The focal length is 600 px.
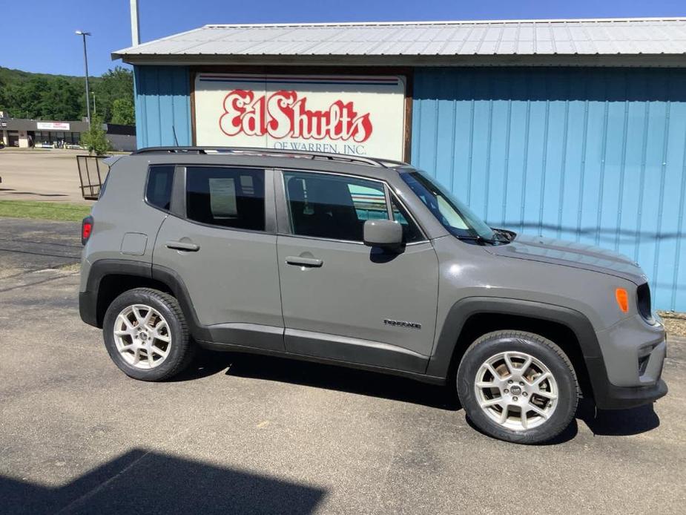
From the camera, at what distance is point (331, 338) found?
4270 mm

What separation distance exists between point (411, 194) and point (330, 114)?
4675 millimetres

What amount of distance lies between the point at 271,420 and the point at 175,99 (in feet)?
20.7

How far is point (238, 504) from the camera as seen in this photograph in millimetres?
3174

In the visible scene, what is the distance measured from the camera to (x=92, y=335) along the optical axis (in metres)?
6.07

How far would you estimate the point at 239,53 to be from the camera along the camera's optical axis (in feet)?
27.6

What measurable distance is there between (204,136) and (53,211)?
9012mm

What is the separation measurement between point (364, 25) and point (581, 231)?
540 cm

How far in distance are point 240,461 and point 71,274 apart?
632 centimetres

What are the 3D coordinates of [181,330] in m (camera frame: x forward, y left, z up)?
(4.68, 1.25, -0.57)

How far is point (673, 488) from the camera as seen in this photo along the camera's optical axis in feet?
11.3

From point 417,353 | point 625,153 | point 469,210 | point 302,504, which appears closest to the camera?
point 302,504

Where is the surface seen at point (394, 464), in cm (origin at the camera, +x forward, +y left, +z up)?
(367, -31, -125)

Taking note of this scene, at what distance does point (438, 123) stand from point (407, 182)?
164 inches

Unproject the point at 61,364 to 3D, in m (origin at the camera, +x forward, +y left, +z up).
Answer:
(5.20, 2.42, -0.92)

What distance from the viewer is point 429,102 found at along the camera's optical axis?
8148 mm

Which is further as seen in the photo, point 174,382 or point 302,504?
point 174,382

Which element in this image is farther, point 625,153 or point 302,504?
point 625,153

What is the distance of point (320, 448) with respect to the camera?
3826 millimetres

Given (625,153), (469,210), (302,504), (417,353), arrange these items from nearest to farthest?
(302,504) < (417,353) < (469,210) < (625,153)

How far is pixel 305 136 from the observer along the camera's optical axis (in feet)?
28.7

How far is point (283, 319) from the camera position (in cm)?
439

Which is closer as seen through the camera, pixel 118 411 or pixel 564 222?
pixel 118 411
